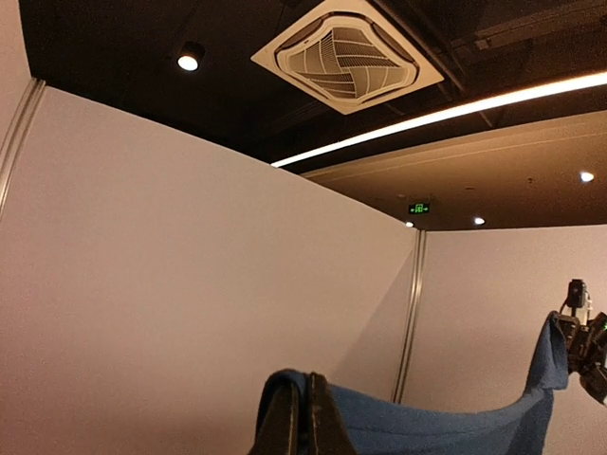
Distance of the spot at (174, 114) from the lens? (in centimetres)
284.0

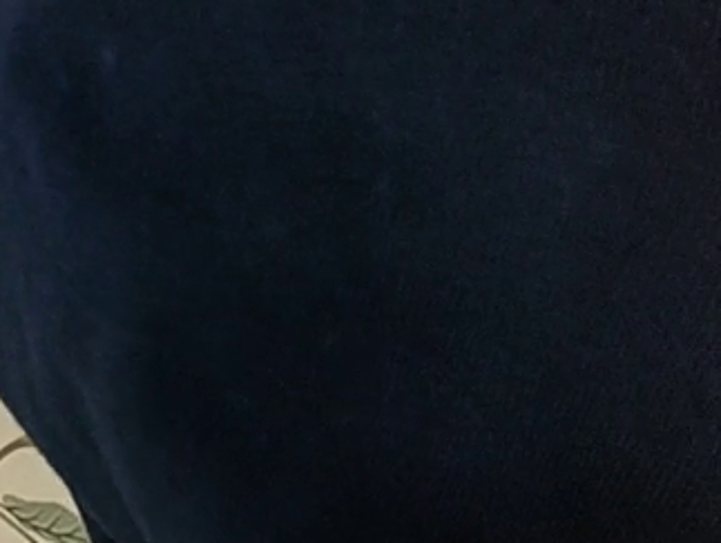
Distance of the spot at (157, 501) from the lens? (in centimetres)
9.1

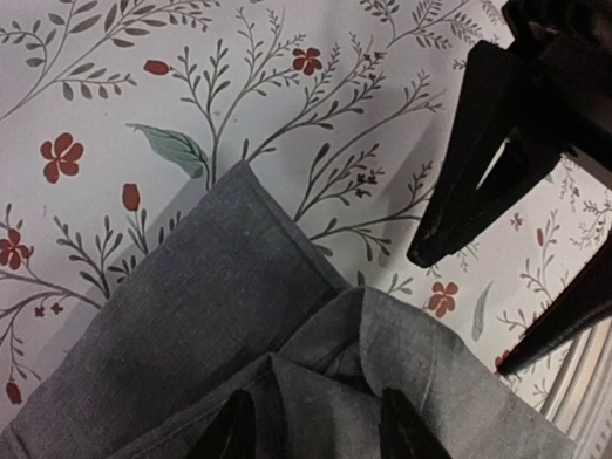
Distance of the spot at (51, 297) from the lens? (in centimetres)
11.5

